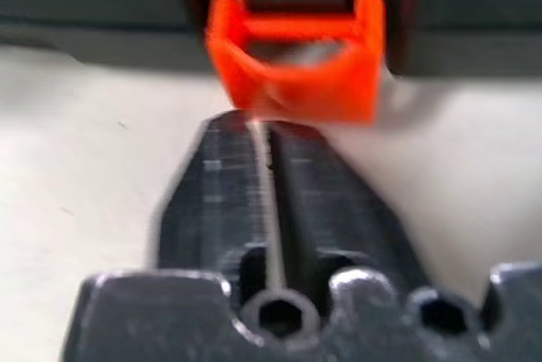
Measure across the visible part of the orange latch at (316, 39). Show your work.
Real size ~ 2.9 cm
Edge pixels: (207, 39), (383, 39)
Size in pixels = 383 - 207 = 176 px
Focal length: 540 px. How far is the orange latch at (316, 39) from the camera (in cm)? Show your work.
Distance = focal length * real size / size in pixels = 540 * 2.9 / 176 = 8.9 cm
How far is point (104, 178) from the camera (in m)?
0.119
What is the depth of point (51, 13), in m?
0.114
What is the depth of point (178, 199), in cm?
7.2
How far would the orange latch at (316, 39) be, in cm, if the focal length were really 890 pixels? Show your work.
Distance = focal length * real size / size in pixels = 890 * 2.9 / 176 = 14.7 cm
